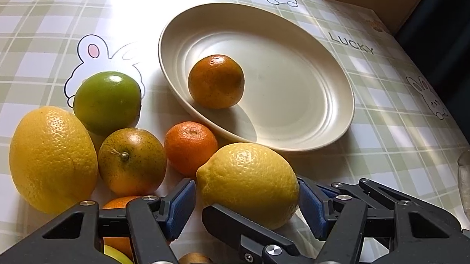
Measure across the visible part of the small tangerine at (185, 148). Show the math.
Actual size: about 3.5 cm
Opposite edges: (170, 166), (205, 126)
Size in pixels = sqrt((205 - 170)^2 + (166 - 126)^2) = 53 px
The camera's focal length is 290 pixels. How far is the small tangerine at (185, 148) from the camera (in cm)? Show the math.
Distance = focal length * actual size / size in pixels = 290 * 3.5 / 53 = 19.2 cm
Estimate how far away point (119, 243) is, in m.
0.120
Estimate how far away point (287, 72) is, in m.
0.299
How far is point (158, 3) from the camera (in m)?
0.310
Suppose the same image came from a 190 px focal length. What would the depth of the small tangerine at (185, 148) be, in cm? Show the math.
Distance = focal length * actual size / size in pixels = 190 * 3.5 / 53 = 12.5 cm
